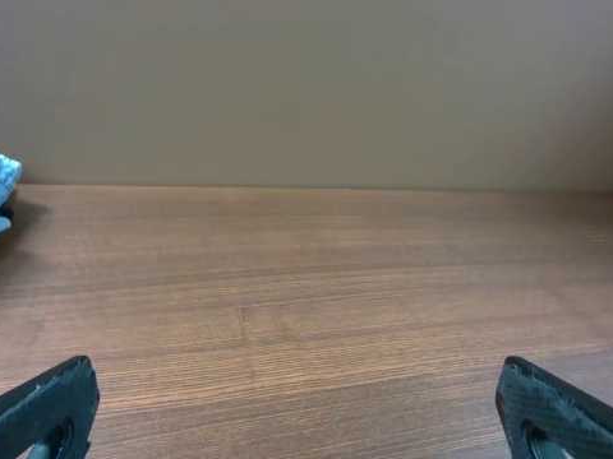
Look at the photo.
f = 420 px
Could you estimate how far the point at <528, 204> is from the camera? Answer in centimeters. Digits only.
73.5

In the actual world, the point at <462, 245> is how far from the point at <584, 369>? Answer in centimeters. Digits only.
21.8

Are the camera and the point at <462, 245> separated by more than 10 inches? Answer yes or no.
Yes

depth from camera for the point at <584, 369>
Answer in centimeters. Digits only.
37.9

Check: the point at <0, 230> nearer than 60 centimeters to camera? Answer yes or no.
Yes

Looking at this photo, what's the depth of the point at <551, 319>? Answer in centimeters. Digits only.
44.0

